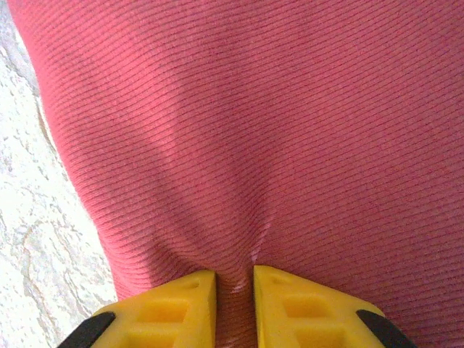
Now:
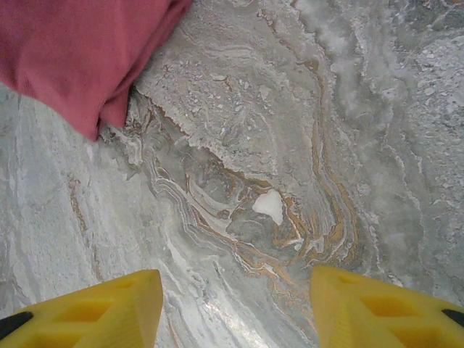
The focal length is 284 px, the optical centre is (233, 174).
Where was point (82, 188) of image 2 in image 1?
out of view
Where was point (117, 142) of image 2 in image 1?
out of view
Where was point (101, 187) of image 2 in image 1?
out of view
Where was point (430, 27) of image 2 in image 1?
out of view
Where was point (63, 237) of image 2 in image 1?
out of view
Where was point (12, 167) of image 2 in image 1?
out of view
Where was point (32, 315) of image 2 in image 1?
on the gripper
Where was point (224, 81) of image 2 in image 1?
out of view
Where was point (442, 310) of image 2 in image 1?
on the gripper
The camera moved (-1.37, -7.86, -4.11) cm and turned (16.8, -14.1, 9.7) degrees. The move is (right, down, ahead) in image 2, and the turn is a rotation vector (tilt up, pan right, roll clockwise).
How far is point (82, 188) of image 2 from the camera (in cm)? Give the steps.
In image 1: out of view, so can't triangulate
Depth ≈ 27.6 cm
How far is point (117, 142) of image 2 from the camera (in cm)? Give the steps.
In image 1: out of view, so can't triangulate
Depth ≈ 26.1 cm
